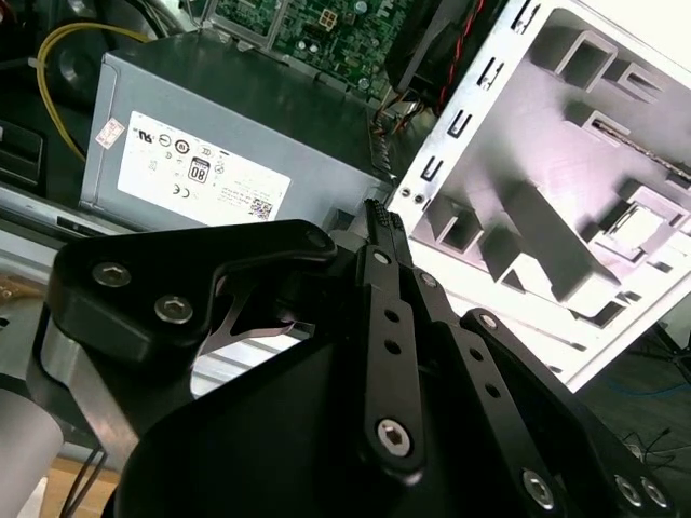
(1) depth of the fixture located at [637, 223]
[A] 370 mm
[B] 2701 mm
[C] 718 mm
[D] 1392 mm
Solution: [A]
(2) For this photo, is the spot at [135, 318] or the spot at [629, 274] closer to the camera?
[A] the spot at [135, 318]
[B] the spot at [629, 274]
Solution: [A]
(3) Guess how far the spot at [91, 336] is from the lens.
[A] 115 mm
[B] 72 mm
Solution: [B]
(4) How far back from the lens is the spot at [679, 187]?
[A] 611 mm
[B] 1732 mm
[C] 1029 mm
[D] 363 mm
Solution: [D]
(5) Say the depth of the spot at [310, 48].
[A] 204 mm
[B] 300 mm
Solution: [B]
(6) Say the depth of the spot at [379, 118].
[A] 400 mm
[B] 280 mm
[C] 573 mm
Solution: [B]
(7) Please report the distance between the lens and the spot at [631, 414].
[A] 422 mm
[B] 3842 mm
[C] 1840 mm
[D] 881 mm
Solution: [C]
(8) How much distance lies between the fixture located at [637, 223] and the spot at [629, 274], point to point?
[A] 34 mm
[B] 70 mm
Solution: [B]
